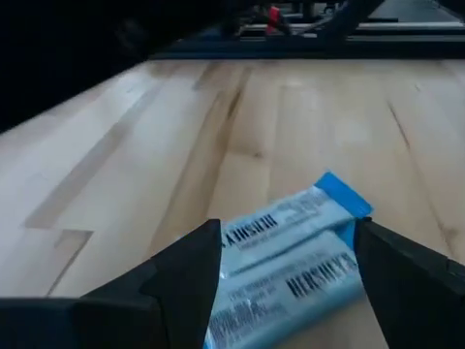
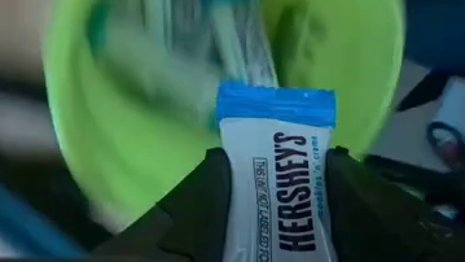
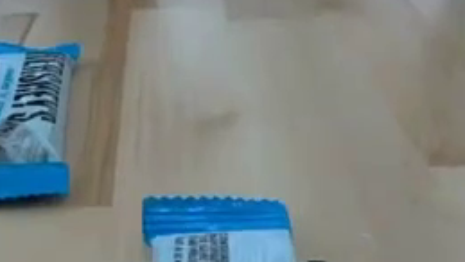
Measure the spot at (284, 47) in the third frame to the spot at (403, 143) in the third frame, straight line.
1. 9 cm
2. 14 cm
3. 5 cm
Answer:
1
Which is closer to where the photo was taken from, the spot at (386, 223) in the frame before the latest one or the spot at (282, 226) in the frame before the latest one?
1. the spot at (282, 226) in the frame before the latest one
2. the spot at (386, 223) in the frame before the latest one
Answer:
2
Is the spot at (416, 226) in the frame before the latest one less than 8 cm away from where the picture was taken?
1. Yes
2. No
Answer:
1
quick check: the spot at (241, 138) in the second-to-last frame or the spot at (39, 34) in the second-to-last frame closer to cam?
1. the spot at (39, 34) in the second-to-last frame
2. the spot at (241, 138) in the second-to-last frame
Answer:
2
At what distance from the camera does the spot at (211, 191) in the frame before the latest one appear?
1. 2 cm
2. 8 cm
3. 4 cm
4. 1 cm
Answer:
2
